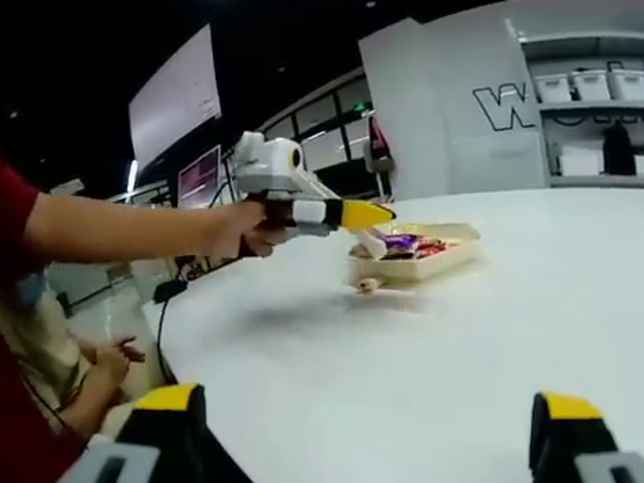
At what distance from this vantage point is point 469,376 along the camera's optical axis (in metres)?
0.159

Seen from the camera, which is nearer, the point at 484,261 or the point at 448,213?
the point at 484,261

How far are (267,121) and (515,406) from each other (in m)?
5.156

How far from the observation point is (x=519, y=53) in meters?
1.323

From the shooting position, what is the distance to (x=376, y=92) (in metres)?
2.629

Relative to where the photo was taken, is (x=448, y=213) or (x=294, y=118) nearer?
(x=448, y=213)

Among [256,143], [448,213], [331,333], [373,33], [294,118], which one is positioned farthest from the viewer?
[294,118]

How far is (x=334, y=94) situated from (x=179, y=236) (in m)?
3.927

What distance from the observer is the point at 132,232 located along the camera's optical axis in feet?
0.961

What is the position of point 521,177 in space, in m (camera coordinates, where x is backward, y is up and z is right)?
(-0.964, 0.292, 0.823)

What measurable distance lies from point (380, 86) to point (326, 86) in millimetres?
1324

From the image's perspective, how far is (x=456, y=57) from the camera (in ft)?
6.855

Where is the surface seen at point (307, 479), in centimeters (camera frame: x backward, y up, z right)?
(-11.5, -12.8, -1.4)

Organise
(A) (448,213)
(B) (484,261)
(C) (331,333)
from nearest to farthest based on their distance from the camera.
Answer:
(C) (331,333) < (B) (484,261) < (A) (448,213)

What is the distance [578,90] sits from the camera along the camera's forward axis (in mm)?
1170

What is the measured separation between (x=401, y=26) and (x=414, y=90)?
77.2cm

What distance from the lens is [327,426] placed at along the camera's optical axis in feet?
0.509

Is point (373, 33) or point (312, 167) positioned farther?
point (312, 167)

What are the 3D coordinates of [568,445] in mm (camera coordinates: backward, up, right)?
(-40, -57, 66)

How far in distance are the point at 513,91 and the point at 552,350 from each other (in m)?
2.727

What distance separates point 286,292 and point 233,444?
0.963 ft

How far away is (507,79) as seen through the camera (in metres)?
1.867

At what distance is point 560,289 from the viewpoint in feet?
0.701
